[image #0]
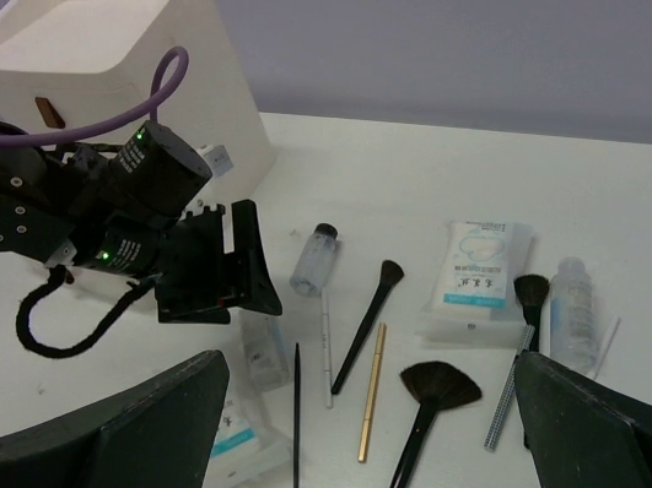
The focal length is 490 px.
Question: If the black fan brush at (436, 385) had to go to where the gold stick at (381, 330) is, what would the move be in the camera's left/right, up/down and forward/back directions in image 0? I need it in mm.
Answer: 52 left, then 49 up, then 56 forward

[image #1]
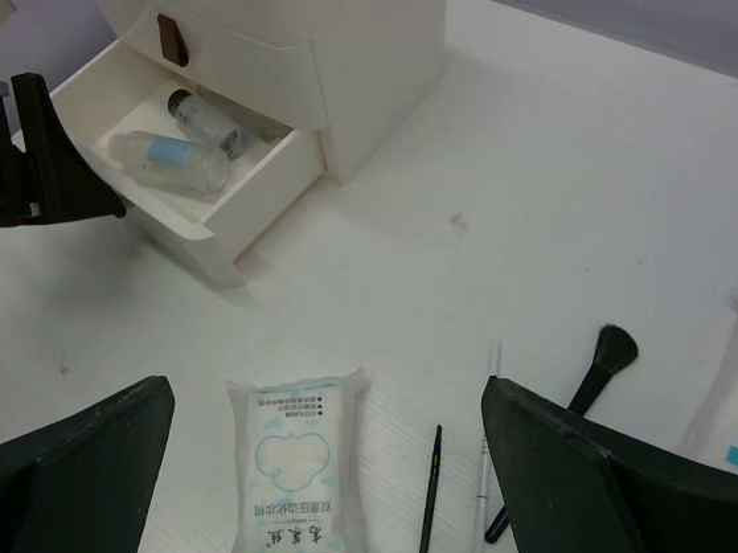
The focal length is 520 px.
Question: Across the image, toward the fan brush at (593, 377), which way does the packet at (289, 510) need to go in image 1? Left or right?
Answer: right

